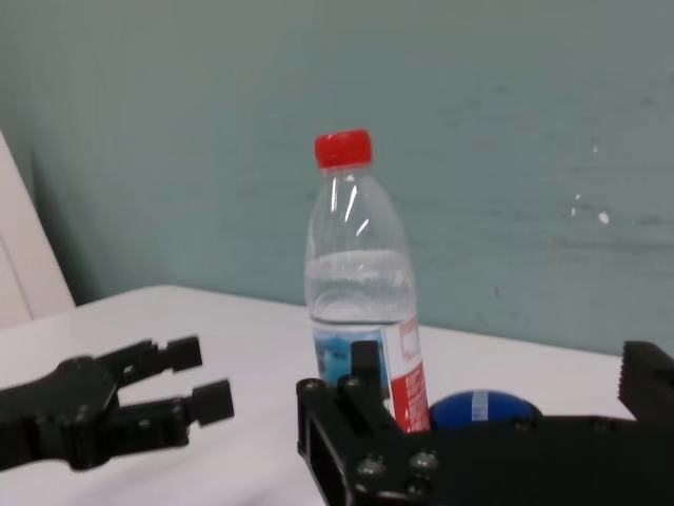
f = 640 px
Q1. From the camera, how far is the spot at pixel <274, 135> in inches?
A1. 31.2 in.

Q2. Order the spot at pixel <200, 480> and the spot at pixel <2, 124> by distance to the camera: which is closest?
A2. The spot at pixel <200, 480>.

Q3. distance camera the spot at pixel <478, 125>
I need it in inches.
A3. 24.0 in.

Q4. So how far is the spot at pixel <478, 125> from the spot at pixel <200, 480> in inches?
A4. 15.6 in.

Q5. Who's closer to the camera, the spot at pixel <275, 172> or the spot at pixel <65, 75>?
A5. The spot at pixel <275, 172>.

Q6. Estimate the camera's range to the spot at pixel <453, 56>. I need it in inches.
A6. 24.0 in.

